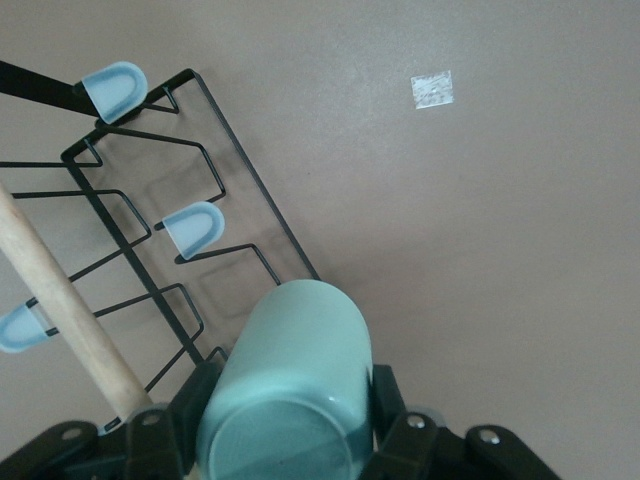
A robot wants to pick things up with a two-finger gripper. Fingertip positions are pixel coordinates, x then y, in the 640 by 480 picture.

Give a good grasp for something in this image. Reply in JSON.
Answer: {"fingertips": [[163, 360], [196, 317]]}

